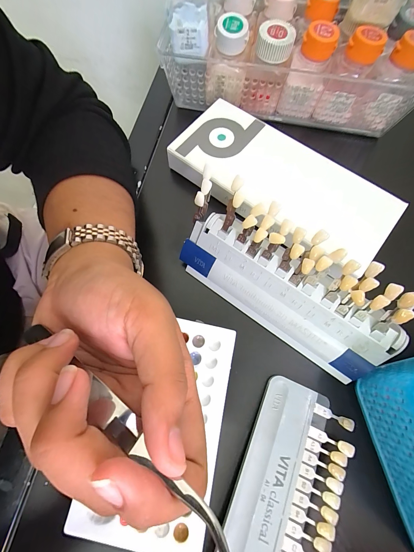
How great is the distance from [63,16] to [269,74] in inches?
21.04

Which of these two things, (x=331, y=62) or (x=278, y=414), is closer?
(x=278, y=414)

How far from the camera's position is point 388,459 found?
0.554 ft

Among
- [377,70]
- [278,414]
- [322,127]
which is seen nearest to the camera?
[278,414]

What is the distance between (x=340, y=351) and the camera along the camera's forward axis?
183 mm

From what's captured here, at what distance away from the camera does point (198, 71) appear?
23.9cm

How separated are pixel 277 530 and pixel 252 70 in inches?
14.79

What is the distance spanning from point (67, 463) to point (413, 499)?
21.2cm

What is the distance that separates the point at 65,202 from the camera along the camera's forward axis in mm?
156

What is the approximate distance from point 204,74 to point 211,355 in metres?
0.270

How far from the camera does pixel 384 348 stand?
16.6cm

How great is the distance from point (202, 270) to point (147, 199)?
0.430 ft

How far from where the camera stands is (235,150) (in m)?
0.234

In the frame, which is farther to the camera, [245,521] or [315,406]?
[315,406]

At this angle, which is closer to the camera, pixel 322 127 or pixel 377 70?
pixel 377 70

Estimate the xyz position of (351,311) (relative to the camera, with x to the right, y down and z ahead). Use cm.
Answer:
(10.3, 2.5, 17.0)

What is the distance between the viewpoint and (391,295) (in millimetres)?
150

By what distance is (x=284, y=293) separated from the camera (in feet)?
0.606

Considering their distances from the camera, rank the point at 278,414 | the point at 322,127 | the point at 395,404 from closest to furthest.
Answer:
1. the point at 395,404
2. the point at 278,414
3. the point at 322,127

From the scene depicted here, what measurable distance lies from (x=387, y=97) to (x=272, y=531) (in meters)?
0.374

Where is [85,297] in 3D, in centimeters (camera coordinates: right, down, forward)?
(-5.2, 0.9, 10.2)

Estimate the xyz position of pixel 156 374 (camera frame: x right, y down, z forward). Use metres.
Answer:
(-0.018, 0.035, 0.084)

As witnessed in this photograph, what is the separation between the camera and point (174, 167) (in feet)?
0.839
